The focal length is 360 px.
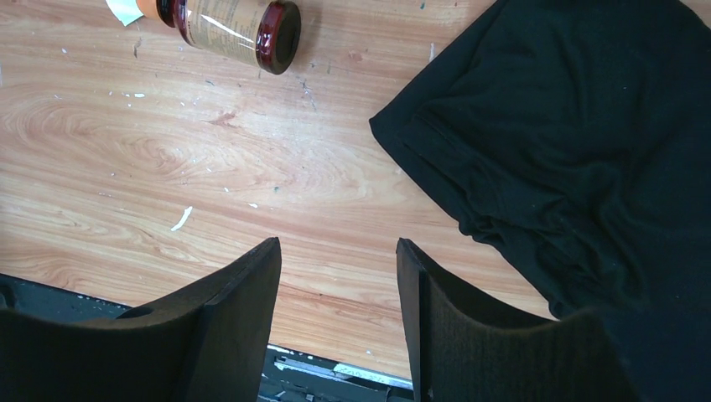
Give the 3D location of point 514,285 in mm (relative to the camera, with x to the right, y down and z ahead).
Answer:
(124, 66, 274)

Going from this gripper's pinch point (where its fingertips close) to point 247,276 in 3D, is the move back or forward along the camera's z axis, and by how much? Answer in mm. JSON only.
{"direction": "back", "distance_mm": 48}

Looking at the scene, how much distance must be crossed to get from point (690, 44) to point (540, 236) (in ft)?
0.40

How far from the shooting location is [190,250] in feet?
1.06

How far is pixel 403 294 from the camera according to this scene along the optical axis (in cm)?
12.3

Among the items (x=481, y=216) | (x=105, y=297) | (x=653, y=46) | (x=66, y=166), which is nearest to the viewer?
(x=653, y=46)

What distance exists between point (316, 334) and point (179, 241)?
15.0cm

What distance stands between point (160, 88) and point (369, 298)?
237mm

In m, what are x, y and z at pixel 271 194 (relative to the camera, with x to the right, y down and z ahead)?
(-0.065, -0.004, 0.290)

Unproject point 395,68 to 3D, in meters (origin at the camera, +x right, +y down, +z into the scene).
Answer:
(0.029, -0.088, 0.242)

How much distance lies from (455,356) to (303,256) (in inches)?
9.73

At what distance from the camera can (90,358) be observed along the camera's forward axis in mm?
46

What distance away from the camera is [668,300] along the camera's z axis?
18.9cm

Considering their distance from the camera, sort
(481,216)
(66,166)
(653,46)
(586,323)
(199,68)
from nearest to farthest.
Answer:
(586,323), (653,46), (481,216), (199,68), (66,166)

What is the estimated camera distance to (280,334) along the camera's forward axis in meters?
0.33

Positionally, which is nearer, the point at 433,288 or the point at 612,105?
the point at 433,288

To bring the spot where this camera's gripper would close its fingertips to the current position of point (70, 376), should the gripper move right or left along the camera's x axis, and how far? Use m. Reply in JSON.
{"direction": "left", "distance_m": 0.028}

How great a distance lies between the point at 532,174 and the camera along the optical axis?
0.706ft

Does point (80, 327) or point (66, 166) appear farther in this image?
point (66, 166)

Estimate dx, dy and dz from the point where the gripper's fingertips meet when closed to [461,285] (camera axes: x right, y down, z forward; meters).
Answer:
(0.035, 0.003, -0.055)

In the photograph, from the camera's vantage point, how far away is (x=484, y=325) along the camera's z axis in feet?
0.18

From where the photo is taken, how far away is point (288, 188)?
286 millimetres

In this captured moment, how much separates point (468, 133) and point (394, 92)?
6.0 cm

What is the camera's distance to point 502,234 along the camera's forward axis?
0.23m

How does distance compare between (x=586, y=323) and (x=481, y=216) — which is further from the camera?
(x=481, y=216)

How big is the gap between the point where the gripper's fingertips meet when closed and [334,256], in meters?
0.15

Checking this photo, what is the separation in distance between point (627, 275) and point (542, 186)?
0.06 meters
